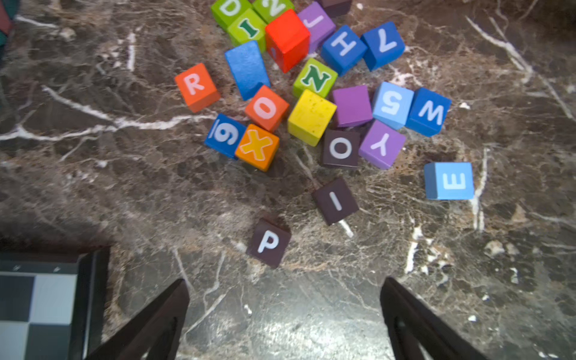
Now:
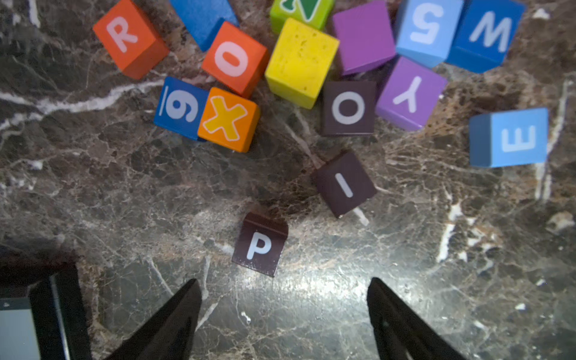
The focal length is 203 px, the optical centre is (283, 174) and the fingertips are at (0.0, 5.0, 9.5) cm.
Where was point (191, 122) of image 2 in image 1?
[231, 145]
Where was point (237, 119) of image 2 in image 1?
[264, 146]
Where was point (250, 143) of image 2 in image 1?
[269, 165]
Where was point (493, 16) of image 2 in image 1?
[432, 103]
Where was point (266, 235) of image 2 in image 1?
[275, 233]
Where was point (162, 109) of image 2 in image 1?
[212, 134]
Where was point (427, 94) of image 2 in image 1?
[392, 145]
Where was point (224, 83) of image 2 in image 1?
[258, 122]
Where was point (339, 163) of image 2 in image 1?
[332, 185]
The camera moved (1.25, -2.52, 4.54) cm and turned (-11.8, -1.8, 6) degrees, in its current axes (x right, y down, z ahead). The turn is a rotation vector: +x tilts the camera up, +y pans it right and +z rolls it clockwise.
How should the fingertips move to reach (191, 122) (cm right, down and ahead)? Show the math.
Same point in image 1: (231, 145)
Lens distortion: small
With the camera's turn undone = (231, 145) rotated by (11.8, 1.8, -6) degrees = (230, 107)
Shift in x = 230 − 191 = 39 px
Pixels from centre = 230 − 283 = -53 px
Depth = (focal length × move right − pixels from centre × move ahead) ÷ shift = (203 × 1.25 − (-53) × 4.54) ÷ 39 = (253.75 − (-240.62)) ÷ 39 = 494.37 ÷ 39 = 12.7 cm
Right of the camera ≈ -5.7 cm
Down from the camera ≈ -3.1 cm
From the fingertips = (right, down, depth) − fingertips = (-5.7, -3.1, 12.7) − (0.0, 5.0, 9.5) = (-5.7, -8.1, 3.2) cm
Would closing now pinch that exact spot? no
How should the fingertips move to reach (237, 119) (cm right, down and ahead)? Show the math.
Same point in image 1: (264, 146)
Lens distortion: small
With the camera's turn undone = (264, 146) rotated by (11.8, 1.8, -6) degrees = (264, 104)
Shift in x = 264 − 237 = 27 px
Pixels from centre = 264 − 283 = -19 px
Depth = (focal length × move right − pixels from centre × move ahead) ÷ shift = (203 × 1.25 − (-19) × 4.54) ÷ 27 = (253.75 − (-86.26)) ÷ 27 = 340.01 ÷ 27 = 12.6 cm
Right of the camera ≈ -2.8 cm
Down from the camera ≈ -3.2 cm
From the fingertips = (right, down, depth) − fingertips = (-2.8, -3.2, 12.6) − (0.0, 5.0, 9.5) = (-2.8, -8.2, 3.1) cm
Would closing now pinch that exact spot? no
